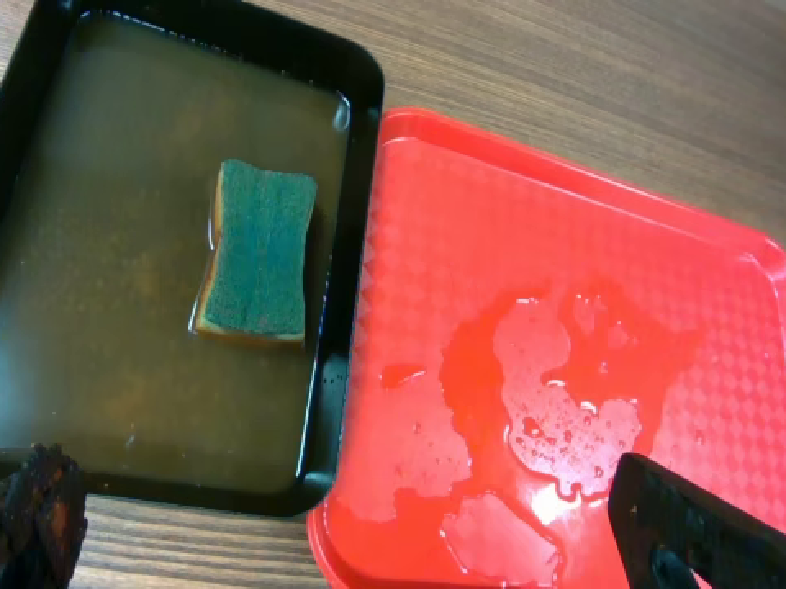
- The sponge width?
A: 4.9 cm
B: 1.0 cm
C: 2.2 cm
- A
- Find the distance between the sponge and the camera.
A: 7.8 cm
B: 51.6 cm
C: 27.5 cm
D: 14.6 cm
- C
- What is the longest dimension of the sponge?
A: 33.4 cm
B: 4.7 cm
C: 9.0 cm
D: 17.4 cm
- C
